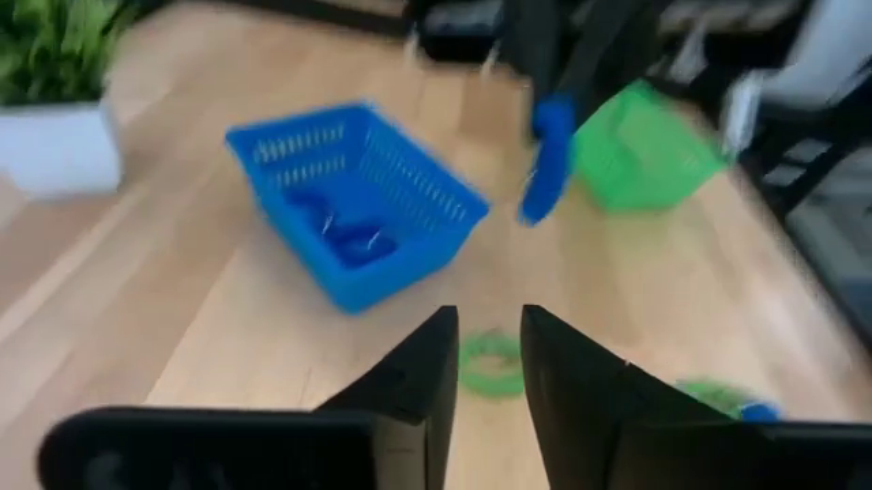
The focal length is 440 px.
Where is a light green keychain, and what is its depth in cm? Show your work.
Pixel: (492, 366)
Edge pixels: (491, 330), (491, 398)
Size in the image = 398 − 330 = 68 px
Physical size ≈ 4.5 cm
Depth = focal length × physical size ÷ size in the image = 440 × 4.5 ÷ 68 = 29.1 cm
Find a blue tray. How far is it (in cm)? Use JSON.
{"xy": [346, 234], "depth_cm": 32.5}
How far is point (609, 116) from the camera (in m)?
0.517
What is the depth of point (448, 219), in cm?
32.7
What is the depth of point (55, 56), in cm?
25.6
